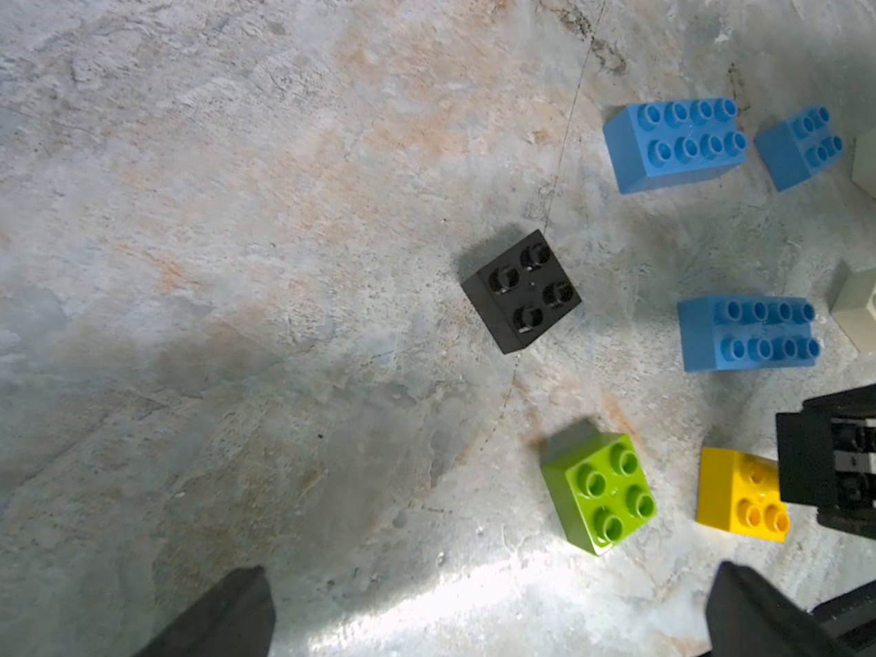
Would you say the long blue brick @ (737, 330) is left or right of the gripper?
Right.
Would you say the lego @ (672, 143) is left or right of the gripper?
Right.
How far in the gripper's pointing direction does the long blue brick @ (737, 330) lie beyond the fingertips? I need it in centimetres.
12.4 cm.
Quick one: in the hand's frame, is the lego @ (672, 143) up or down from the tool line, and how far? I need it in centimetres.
Up: 6.2 cm.
